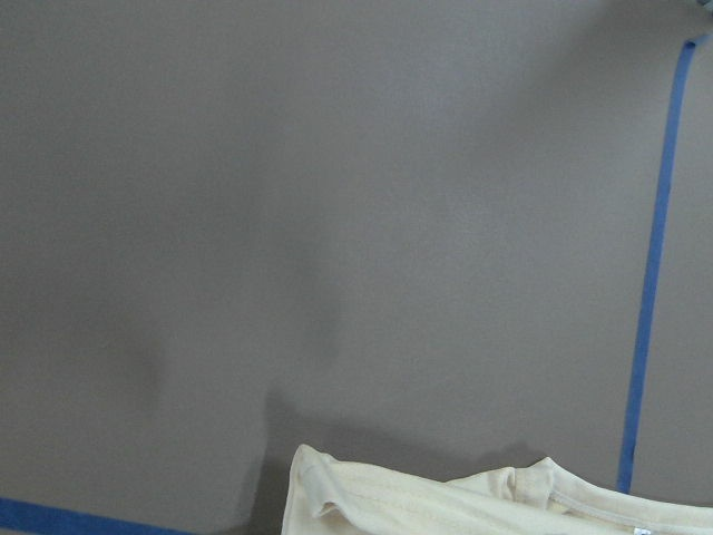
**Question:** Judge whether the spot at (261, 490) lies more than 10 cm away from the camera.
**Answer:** yes

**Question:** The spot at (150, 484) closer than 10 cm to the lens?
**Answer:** no

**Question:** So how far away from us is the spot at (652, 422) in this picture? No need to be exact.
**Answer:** about 29 cm

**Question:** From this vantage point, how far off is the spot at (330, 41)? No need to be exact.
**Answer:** about 25 cm

